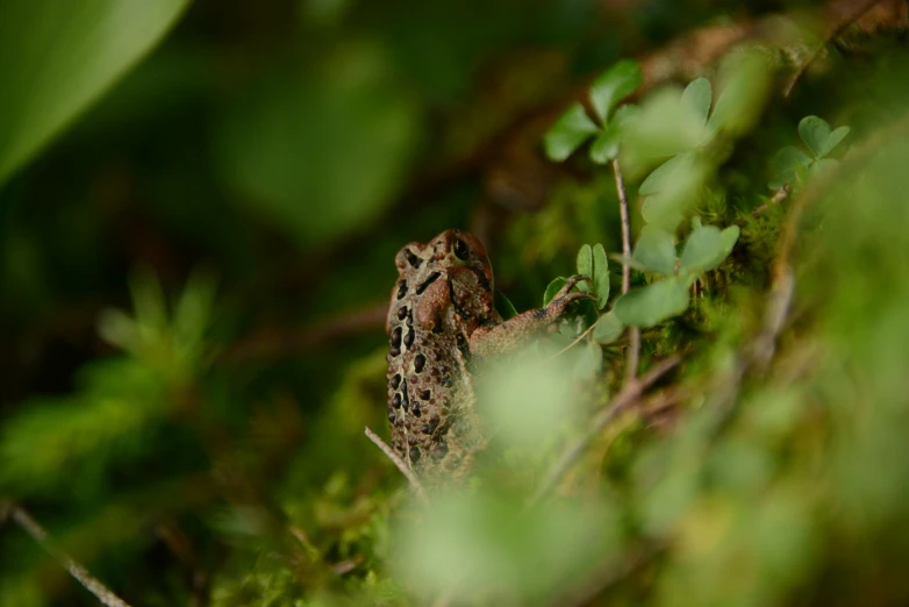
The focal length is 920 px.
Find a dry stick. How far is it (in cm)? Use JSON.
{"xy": [627, 268], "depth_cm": 23.0}
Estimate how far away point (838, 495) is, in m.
0.170
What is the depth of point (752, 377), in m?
0.195
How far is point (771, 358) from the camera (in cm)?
19.6
